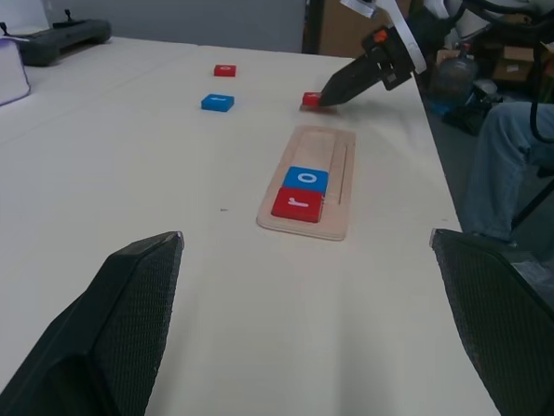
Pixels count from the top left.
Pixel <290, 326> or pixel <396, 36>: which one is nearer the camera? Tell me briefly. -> It's pixel <290, 326>.
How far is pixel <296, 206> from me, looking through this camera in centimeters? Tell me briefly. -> Maybe 26.0 centimeters.
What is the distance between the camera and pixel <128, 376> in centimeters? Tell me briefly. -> Approximately 6.6 centimeters.
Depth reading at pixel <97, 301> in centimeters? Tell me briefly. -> Maybe 6.4 centimeters.
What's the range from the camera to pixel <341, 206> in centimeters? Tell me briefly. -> That's 27.4 centimeters.
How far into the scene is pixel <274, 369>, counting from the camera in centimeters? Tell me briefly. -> It's 16.5 centimeters away.
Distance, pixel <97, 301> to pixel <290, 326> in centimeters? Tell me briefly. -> Around 13.5 centimeters, point to point.
